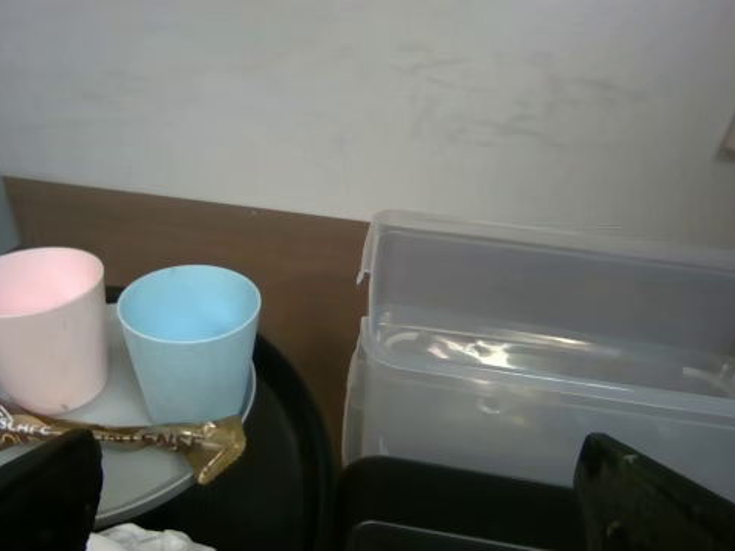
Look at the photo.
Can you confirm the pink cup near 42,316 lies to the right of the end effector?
Nope
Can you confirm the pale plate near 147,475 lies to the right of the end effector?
Nope
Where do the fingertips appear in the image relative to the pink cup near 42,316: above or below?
Below
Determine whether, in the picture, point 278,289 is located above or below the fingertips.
Above
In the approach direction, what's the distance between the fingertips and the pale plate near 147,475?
Approximately 13.3 centimeters
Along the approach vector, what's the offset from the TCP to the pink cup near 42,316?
Approximately 15.0 centimeters
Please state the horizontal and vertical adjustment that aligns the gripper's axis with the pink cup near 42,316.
15.2 centimeters left / 5.4 centimeters down
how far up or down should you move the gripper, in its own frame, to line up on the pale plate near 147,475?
14.7 centimeters down
